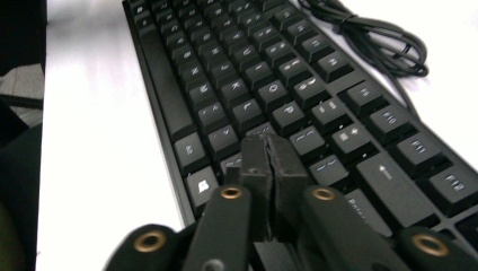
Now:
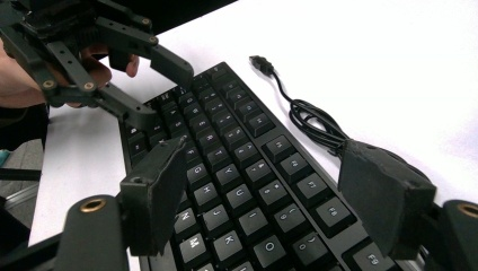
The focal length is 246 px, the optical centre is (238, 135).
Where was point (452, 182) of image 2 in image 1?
[445, 52]
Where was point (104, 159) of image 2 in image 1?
[109, 41]
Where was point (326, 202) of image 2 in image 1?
[327, 55]
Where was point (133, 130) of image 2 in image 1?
[139, 9]
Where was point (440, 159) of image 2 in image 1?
[437, 35]
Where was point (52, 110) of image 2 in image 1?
[48, 0]
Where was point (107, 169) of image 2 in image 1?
[114, 49]
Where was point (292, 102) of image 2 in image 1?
out of view
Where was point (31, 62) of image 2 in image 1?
out of view
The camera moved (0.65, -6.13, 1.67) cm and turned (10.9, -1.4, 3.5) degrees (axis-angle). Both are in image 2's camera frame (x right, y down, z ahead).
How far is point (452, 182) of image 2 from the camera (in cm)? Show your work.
In image 1: (445, 52)
Lens distortion: small
With the camera's turn undone = (445, 52) rotated by (-10.9, 1.4, -3.5) degrees = (441, 88)
Disparity in y = 88 - 182 = -94 px
Pixels from centre = 88 - 135 = -47 px
Depth = (focal length * move down - pixels from centre * move ahead) / disparity = (246 * (-6.13) - (-47) * 1.67) / (-94) = (-1507.98 - (-78.49)) / (-94) = -1429.49 / (-94) = 15.2 cm
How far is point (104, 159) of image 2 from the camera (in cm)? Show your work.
In image 1: (109, 41)
Lens distortion: small
With the camera's turn undone = (109, 41) rotated by (-10.9, 1.4, -3.5) degrees = (119, 100)
Disparity in y = 100 - 159 = -59 px
Pixels from centre = 100 - 135 = -35 px
Depth = (focal length * move down - pixels from centre * move ahead) / disparity = (246 * (-6.13) - (-35) * 1.67) / (-59) = (-1507.98 - (-58.45)) / (-59) = -1449.53 / (-59) = 24.6 cm
